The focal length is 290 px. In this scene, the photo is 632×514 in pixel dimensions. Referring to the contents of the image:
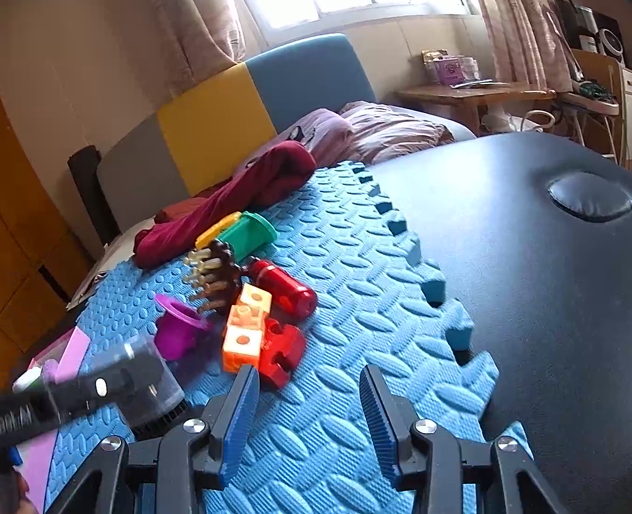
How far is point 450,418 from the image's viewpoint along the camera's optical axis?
4.41 inches

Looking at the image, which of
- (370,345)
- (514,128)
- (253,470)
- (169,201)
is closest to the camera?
(253,470)

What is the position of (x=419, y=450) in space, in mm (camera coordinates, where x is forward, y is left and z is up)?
(64, -30, -54)

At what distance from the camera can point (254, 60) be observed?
834 mm

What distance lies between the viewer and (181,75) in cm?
91.3

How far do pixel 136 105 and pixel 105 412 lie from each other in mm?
1329

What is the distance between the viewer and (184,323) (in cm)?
20.0

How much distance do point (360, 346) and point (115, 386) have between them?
0.454 feet

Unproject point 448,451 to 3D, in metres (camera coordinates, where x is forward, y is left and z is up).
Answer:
(0.059, -0.037, -0.051)

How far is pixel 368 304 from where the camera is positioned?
0.19m

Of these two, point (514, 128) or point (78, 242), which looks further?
point (78, 242)

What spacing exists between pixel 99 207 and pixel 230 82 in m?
0.78

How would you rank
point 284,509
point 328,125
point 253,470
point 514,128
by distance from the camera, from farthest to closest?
point 514,128
point 328,125
point 253,470
point 284,509

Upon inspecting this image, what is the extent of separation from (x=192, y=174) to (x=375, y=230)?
886 mm

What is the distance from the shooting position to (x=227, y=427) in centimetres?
6.9

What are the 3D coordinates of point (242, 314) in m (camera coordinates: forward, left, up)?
(0.164, 0.044, -0.034)

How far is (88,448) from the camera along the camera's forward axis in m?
0.15

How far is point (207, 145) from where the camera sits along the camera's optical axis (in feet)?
2.98

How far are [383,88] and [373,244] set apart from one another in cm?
118.2

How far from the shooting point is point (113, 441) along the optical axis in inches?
2.10

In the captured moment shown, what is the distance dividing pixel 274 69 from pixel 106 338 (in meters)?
0.94

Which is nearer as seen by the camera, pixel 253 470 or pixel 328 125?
pixel 253 470

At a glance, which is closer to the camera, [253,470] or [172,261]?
[253,470]
